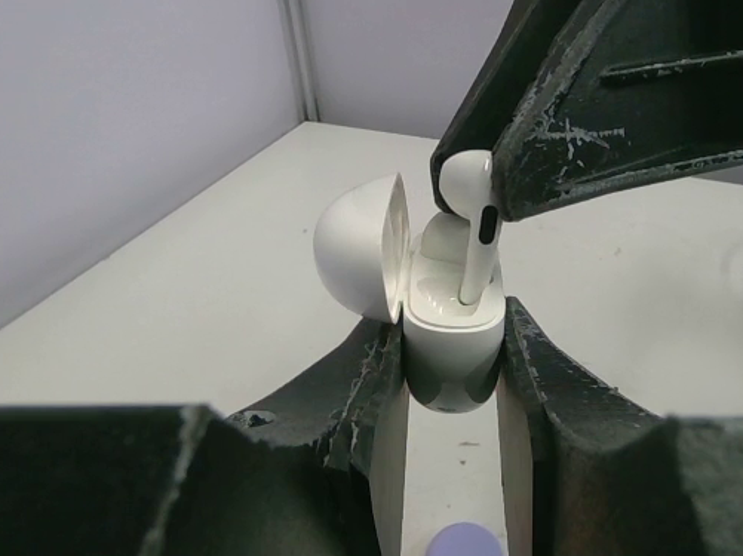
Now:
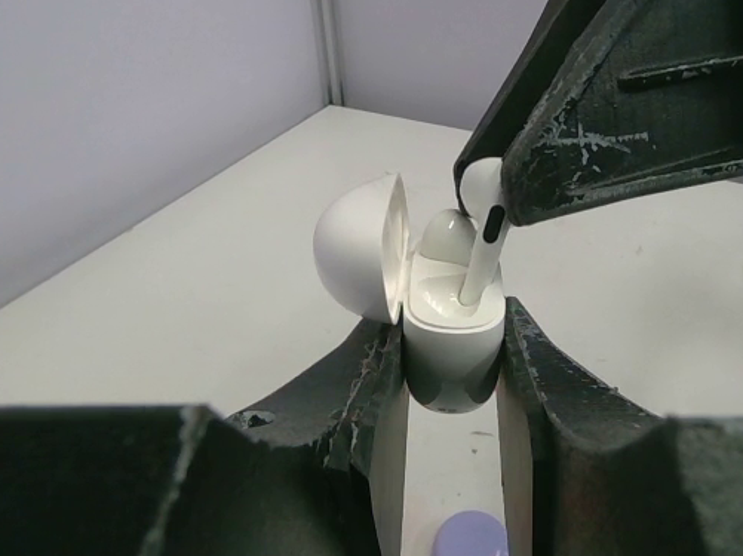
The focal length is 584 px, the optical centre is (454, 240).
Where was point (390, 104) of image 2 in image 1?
[366, 117]
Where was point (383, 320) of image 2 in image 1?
on the gripper
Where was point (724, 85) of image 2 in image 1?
moved
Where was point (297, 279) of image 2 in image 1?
[279, 298]
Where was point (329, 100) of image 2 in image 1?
[305, 116]
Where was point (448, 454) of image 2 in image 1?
[437, 466]
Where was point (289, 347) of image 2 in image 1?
[274, 367]
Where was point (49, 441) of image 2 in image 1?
on the gripper
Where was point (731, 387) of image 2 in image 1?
[714, 383]
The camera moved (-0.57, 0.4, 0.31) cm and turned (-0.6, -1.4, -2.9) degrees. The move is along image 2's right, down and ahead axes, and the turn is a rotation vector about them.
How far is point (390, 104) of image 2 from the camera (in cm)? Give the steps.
Same point in image 1: (366, 117)
Lens distortion: small
With the camera's turn undone = (366, 117) rotated by (0.6, 1.4, 2.9) degrees = (387, 107)
Shift in x = 387 - 390 = -3 px, too small to triangulate
Depth ≈ 95.6 cm
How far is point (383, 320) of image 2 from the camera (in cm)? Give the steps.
Same point in image 1: it moves with the camera, so can't triangulate
Depth ≈ 12.0 cm
